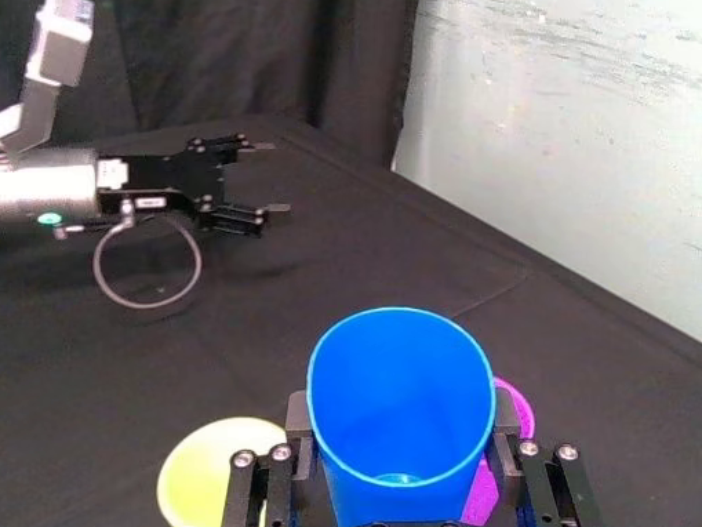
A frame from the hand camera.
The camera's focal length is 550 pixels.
Please verify whether the lens is less than 60 cm from the yellow-green cup at (215,475). Yes or no?
Yes
What distance separates the blue cup at (399,413) from the camera?
Approximately 20.2 cm
Which of the spot at (157,181) and the spot at (526,149) is at the greater distance from the camera?
The spot at (526,149)
Which sits closer to the camera, the spot at (138,471) or the spot at (239,69), in this frame?
The spot at (138,471)
Is it more than 78 cm from the camera to the spot at (519,374)? Yes or no?
No
Tell me how far into the scene the spot at (647,37) sits, measured from the camera.
Approximately 67.8 cm
